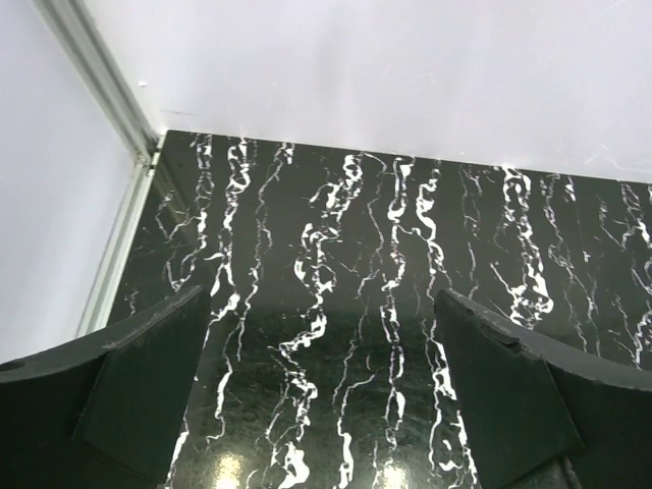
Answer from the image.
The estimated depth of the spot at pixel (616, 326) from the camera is 49.1 cm.
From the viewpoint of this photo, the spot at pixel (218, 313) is 46.9 cm away.
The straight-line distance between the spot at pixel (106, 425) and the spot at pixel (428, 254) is 47.0 cm.
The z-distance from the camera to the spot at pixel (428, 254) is 51.6 cm.
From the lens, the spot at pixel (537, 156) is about 55.4 cm away.
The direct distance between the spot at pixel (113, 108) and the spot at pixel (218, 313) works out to 28.5 cm.
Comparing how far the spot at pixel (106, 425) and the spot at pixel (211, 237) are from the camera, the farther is the spot at pixel (211, 237).
